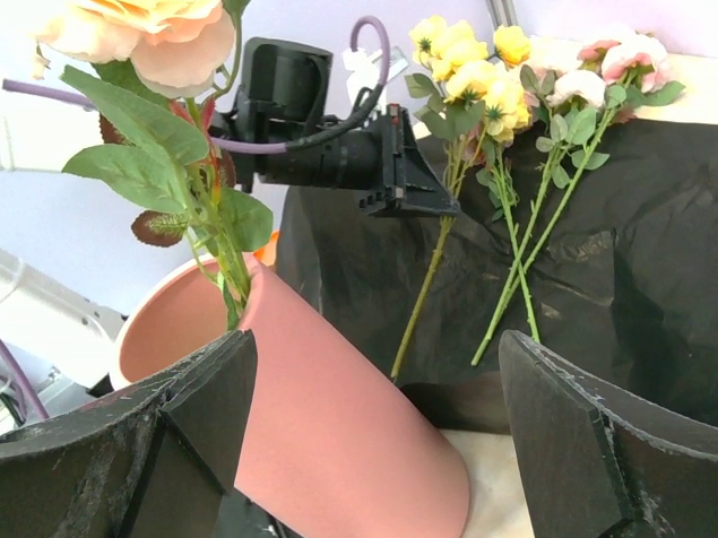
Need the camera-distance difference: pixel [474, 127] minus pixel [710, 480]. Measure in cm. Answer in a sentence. The gap is 50.1 centimeters.
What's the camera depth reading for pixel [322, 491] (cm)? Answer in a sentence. It's about 26.4 centimeters away.
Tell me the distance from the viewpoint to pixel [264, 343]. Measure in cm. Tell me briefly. Depth: 21.8 centimeters.
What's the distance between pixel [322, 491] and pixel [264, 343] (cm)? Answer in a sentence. They're about 10.2 centimeters apart.
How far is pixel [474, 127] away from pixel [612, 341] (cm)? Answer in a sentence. They're about 28.0 centimeters apart.
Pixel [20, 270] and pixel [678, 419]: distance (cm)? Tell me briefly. About 48.8 centimeters apart.
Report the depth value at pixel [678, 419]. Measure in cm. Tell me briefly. Maybe 7.9 centimeters.
